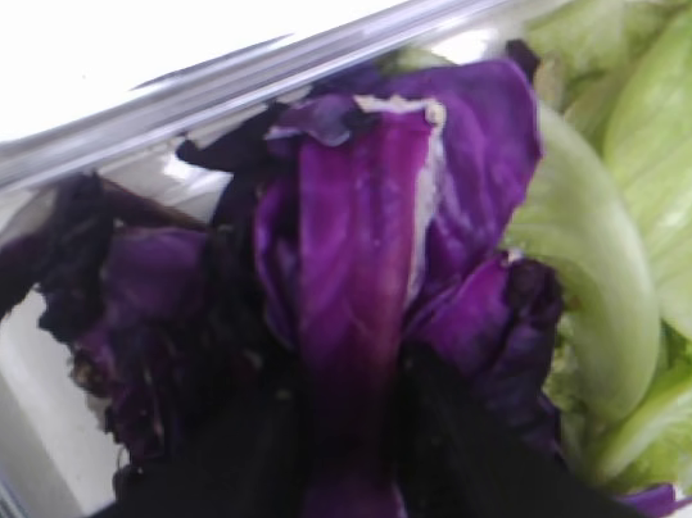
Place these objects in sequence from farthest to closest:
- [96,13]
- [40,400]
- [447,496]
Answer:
1. [40,400]
2. [96,13]
3. [447,496]

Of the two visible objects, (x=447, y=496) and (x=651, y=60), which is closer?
(x=447, y=496)

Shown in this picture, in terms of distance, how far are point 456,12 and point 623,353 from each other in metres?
0.074

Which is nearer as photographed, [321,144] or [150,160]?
[321,144]

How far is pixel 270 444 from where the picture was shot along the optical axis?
82mm

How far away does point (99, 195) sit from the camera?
100mm

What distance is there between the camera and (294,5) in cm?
12.6

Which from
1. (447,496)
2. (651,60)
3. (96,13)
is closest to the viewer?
(447,496)

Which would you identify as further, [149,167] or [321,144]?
[149,167]

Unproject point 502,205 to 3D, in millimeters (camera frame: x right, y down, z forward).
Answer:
(29, -10, 117)

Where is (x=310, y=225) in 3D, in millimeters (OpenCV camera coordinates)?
(-6, -6, 104)

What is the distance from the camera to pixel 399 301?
0.106 metres

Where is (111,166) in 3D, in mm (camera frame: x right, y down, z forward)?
(-48, -19, 130)

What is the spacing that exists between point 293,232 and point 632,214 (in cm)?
6.1

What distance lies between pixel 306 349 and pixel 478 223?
3.9 centimetres

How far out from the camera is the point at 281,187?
109mm

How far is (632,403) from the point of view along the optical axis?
5.04 inches

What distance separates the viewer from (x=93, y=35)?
0.123 meters

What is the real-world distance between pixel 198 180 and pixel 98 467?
2.88 inches

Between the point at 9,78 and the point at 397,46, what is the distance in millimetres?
76

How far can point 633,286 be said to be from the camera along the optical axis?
11.4 centimetres

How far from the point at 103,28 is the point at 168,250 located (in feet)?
0.158

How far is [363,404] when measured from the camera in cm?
11.0
